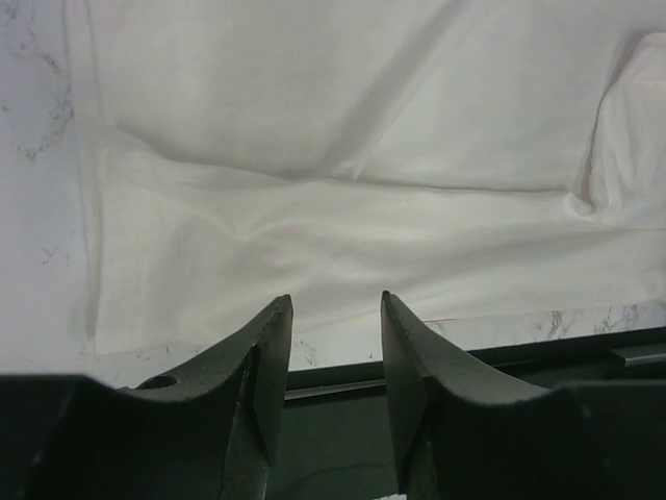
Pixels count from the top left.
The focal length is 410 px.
Measure the spot at (364, 208) to pixel (65, 109), straight line. (in inches)
About 7.2 inches
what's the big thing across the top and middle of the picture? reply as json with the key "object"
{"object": "white cloth"}
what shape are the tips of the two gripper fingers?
tapered and narrow
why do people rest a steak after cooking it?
to keep it juicy
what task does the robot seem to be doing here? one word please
folding
How far apart are pixel (411, 336) and pixel (433, 442) in real space, point to point (inches)?
About 1.5 inches
